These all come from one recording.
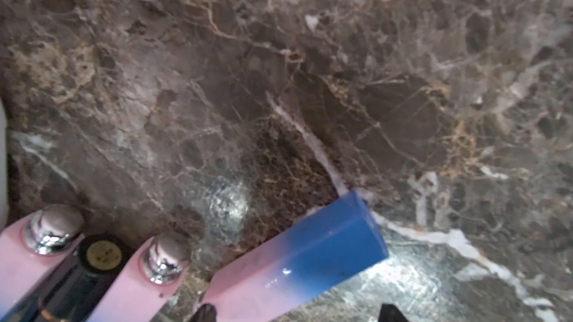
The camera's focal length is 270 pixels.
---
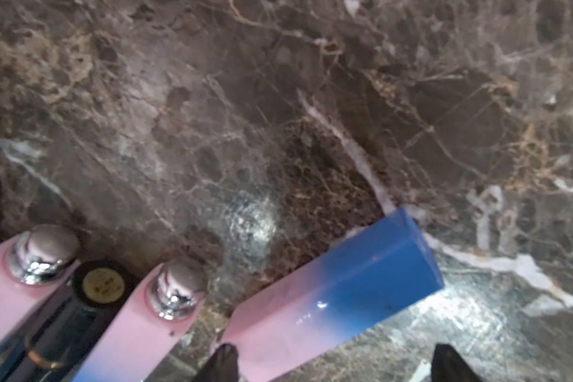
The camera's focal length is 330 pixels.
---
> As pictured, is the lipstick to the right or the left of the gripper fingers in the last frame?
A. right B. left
B
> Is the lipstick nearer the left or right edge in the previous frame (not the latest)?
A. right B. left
B
